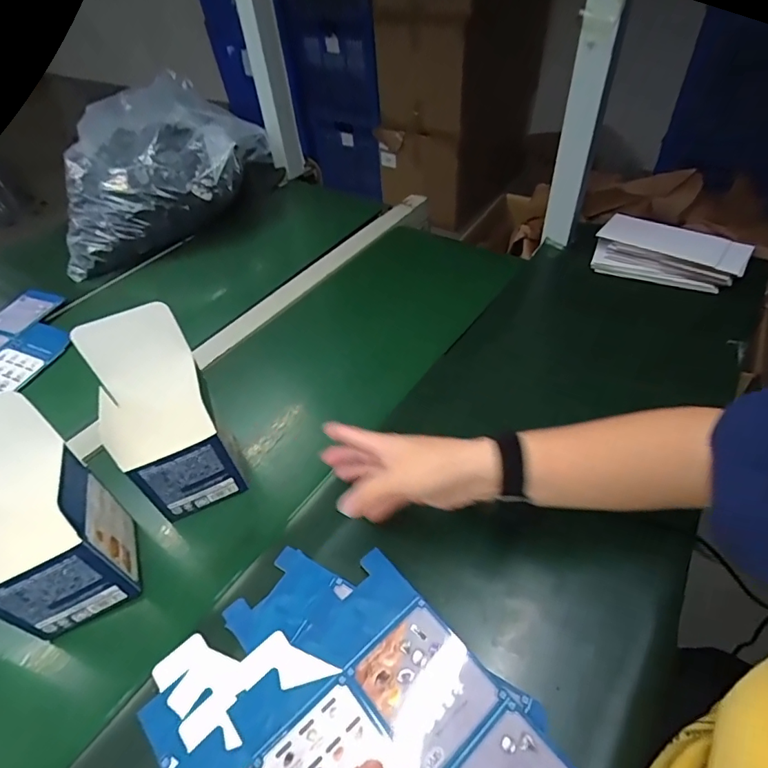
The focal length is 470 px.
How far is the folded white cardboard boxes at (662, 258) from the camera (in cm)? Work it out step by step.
Edges: (597, 241), (744, 273)
True span ~ 21.0 cm
Span in the image = sqrt((744 - 597)**2 + (273 - 241)**2) = 150 px
Depth = focal length * true span / span in the image = 470 * 21.0 / 150 = 65.8 cm
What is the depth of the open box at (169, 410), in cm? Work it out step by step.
Edges: (109, 316), (198, 512)
True span ~ 19.7 cm
Span in the image = sqrt((198 - 109)**2 + (512 - 316)**2) = 215 px
Depth = focal length * true span / span in the image = 470 * 19.7 / 215 = 43.1 cm
